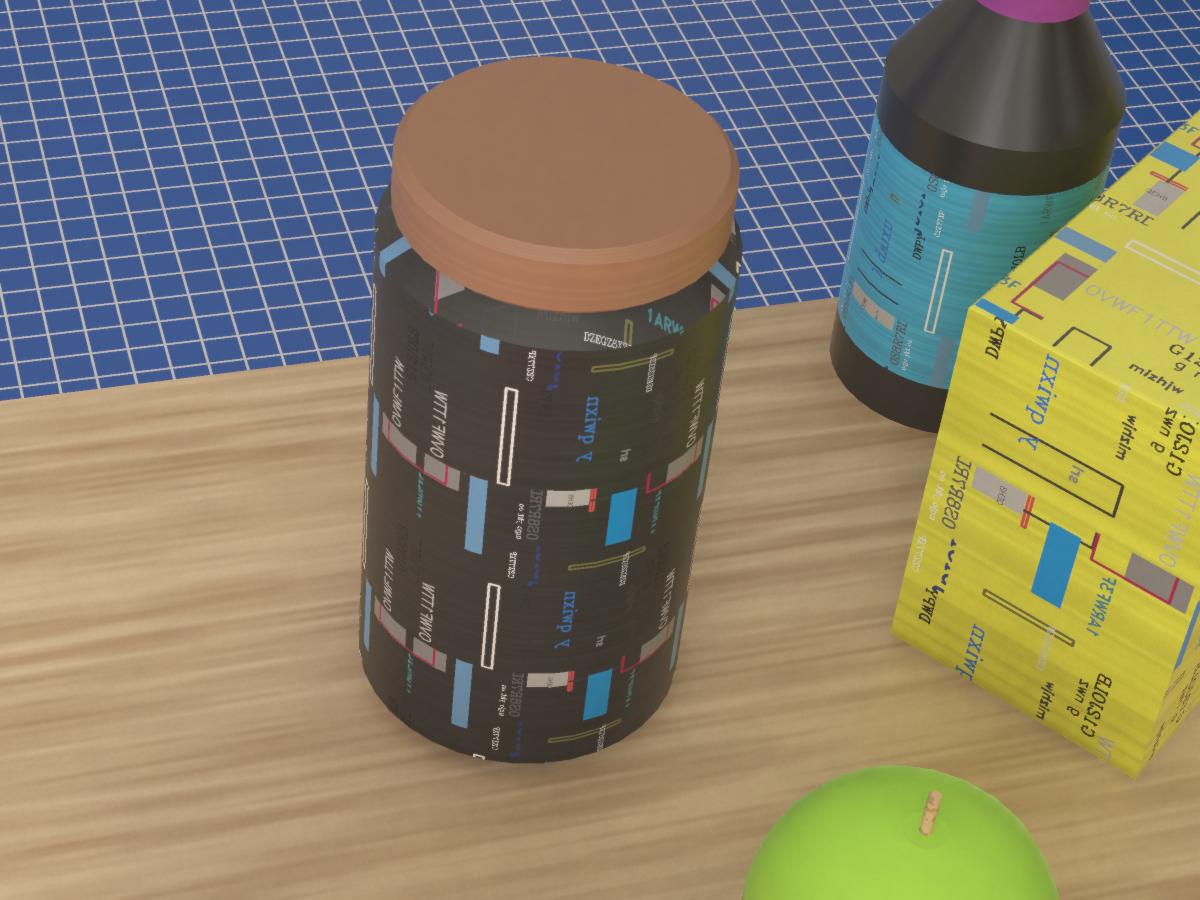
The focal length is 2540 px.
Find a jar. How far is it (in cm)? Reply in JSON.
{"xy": [542, 402], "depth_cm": 47.8}
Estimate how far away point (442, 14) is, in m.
1.928
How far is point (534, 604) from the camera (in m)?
0.515
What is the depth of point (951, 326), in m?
0.626
